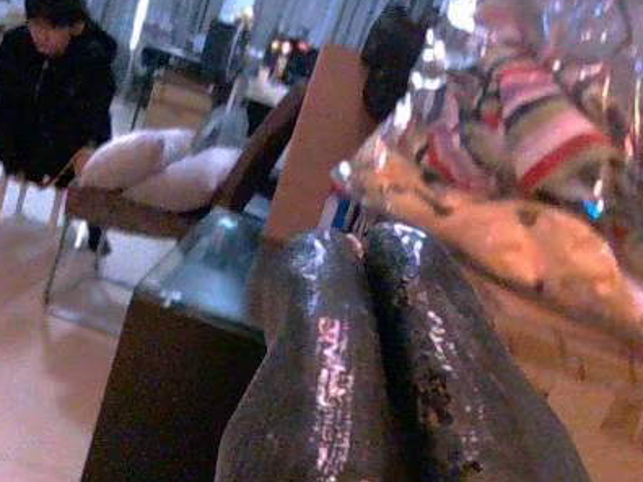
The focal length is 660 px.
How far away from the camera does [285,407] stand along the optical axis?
0.201 ft

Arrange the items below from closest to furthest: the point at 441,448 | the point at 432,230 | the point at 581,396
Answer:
the point at 441,448 → the point at 581,396 → the point at 432,230

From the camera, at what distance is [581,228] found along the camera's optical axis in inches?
18.86

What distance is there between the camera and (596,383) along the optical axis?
1.406 feet

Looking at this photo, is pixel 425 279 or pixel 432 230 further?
pixel 432 230

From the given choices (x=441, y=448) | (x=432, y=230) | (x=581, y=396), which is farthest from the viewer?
(x=432, y=230)

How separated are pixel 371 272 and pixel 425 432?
2.7cm

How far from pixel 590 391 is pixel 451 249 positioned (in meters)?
0.17

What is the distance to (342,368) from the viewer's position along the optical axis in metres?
0.06

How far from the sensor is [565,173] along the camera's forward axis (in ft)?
1.58

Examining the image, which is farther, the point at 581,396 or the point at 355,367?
the point at 581,396

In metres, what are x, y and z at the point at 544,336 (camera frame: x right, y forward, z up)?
(0.143, 0.426, -0.061)

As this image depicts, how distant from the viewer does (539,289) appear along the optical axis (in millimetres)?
507

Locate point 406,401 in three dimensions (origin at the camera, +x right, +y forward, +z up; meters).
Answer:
(0.008, 0.065, -0.016)

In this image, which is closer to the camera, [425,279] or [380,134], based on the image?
[425,279]

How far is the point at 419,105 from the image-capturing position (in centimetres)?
62.0

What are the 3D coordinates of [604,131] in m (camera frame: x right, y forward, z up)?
(0.204, 0.474, 0.079)

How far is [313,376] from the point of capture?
0.06 meters

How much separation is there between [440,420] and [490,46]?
0.55 meters

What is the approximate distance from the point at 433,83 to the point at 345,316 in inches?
22.46

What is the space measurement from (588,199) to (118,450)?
0.70 m

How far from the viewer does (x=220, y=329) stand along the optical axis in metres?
0.85

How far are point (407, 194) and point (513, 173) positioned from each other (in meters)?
0.11
